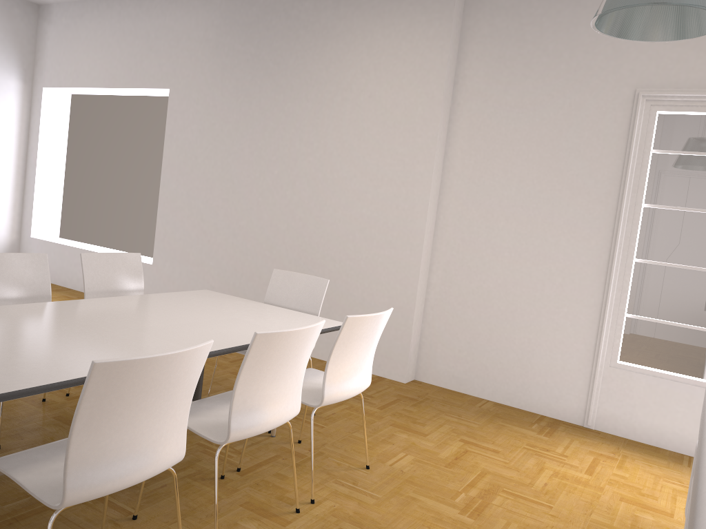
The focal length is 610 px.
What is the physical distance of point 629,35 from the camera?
249 centimetres

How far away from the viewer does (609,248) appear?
178 inches

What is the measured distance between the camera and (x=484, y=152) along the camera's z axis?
5010 mm

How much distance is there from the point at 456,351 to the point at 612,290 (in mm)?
1347

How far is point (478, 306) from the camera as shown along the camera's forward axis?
504 centimetres

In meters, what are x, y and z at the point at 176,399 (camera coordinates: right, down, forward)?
(-0.60, 0.50, 2.07)

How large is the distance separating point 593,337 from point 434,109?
218 cm

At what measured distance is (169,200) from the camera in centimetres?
664

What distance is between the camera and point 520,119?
191 inches

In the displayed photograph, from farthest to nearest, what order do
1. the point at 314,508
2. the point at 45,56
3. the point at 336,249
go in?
the point at 45,56 → the point at 336,249 → the point at 314,508

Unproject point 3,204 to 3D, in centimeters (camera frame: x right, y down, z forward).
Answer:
(-447, -61, 783)

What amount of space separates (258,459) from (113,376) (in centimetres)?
177

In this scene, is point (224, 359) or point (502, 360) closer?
point (502, 360)

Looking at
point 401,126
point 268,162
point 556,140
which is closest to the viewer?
point 556,140

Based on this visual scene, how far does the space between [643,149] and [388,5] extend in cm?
242

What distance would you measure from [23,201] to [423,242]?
18.9ft

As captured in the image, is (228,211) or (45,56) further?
(45,56)

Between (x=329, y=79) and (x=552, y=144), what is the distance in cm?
208

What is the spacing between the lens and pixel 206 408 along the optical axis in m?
2.70

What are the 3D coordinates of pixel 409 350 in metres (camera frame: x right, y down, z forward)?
(0.47, 0.83, 5.17)

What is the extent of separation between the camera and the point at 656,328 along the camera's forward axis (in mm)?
4408

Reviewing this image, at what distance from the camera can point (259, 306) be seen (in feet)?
13.0

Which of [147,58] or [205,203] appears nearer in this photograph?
[205,203]
